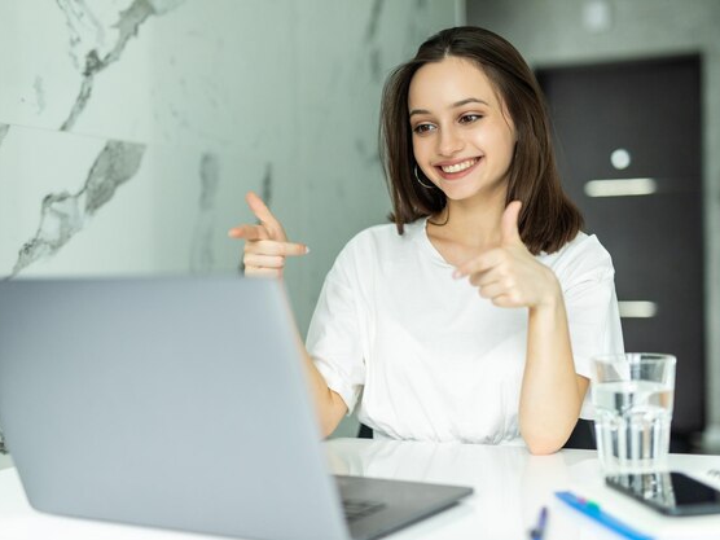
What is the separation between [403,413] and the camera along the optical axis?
66.2 inches

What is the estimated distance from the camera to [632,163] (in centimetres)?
444

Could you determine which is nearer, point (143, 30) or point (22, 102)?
point (22, 102)

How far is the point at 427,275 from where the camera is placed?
1789mm

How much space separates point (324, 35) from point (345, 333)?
137 cm

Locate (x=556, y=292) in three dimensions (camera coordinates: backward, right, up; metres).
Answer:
(-1.30, 0.27, -0.03)

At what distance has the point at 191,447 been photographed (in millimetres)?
772

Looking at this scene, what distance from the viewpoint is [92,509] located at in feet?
2.90

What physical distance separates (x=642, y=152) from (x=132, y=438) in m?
3.98

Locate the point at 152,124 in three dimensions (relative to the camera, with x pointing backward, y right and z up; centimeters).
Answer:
(-203, -44, 31)

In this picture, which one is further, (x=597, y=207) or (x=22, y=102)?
(x=597, y=207)

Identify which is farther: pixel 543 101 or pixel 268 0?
pixel 268 0

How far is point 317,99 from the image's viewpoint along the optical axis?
2809mm

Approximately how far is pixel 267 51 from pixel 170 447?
188cm

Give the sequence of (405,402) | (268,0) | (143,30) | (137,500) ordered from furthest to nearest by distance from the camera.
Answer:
(268,0)
(143,30)
(405,402)
(137,500)

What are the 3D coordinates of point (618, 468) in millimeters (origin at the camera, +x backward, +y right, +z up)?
(-1058, 286, -220)

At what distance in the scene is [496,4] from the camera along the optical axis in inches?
181

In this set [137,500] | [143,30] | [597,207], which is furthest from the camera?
[597,207]

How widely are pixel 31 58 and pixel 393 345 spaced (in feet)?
2.70

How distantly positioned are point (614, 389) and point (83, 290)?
23.4 inches

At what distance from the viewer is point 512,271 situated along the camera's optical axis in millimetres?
1183

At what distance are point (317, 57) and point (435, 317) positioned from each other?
1.32 meters

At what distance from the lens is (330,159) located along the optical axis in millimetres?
2895
